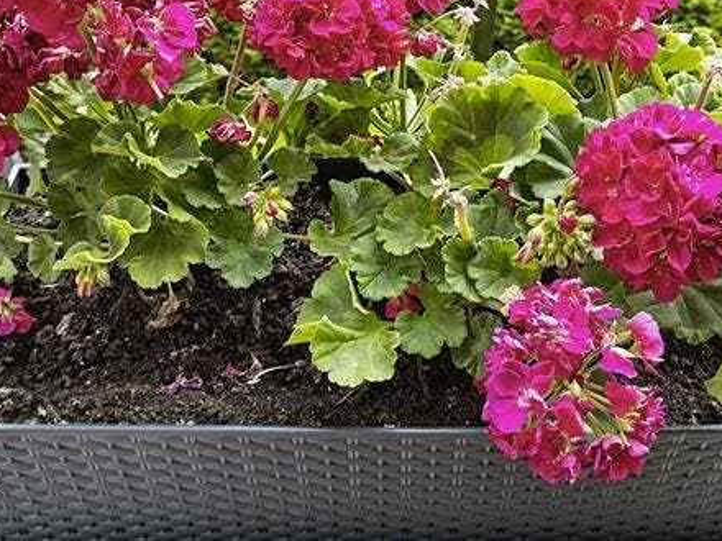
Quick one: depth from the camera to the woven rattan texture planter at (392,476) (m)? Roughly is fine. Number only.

0.97

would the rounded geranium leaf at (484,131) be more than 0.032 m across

Yes

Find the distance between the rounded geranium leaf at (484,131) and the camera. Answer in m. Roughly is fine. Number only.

1.00

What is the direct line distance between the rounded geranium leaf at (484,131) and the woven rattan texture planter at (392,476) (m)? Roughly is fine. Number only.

0.21

